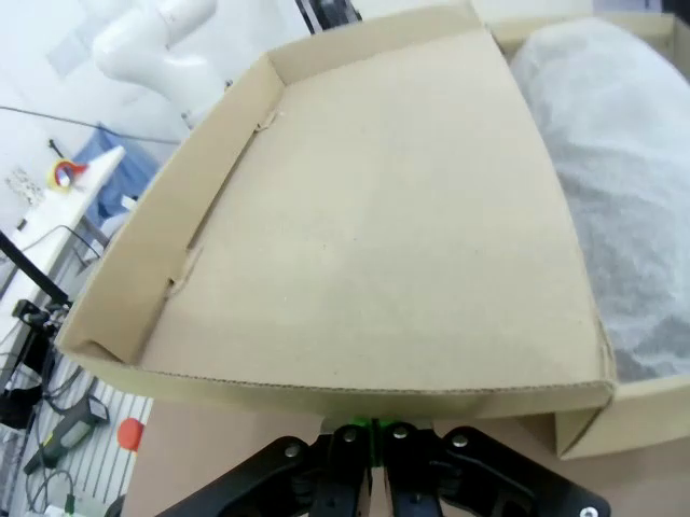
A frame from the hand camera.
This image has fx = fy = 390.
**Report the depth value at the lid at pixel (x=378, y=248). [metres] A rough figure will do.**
Roughly 0.16 m.

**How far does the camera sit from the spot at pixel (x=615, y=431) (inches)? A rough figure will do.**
Roughly 5 in.

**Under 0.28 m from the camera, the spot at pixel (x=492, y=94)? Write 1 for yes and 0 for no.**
1

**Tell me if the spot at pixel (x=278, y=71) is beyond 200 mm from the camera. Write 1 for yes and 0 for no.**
1

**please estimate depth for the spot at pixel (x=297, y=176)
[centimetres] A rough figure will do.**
Roughly 22 cm.

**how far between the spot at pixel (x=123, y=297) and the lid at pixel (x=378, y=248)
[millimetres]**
Roughly 125 mm.

